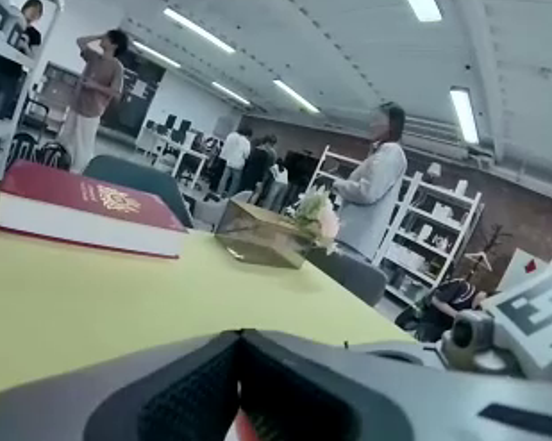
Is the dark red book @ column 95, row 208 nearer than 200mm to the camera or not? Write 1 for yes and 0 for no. 0
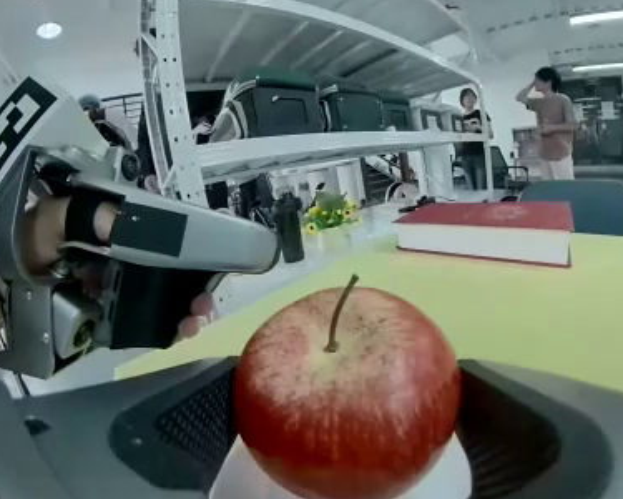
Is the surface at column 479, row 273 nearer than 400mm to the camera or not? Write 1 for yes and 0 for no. 1
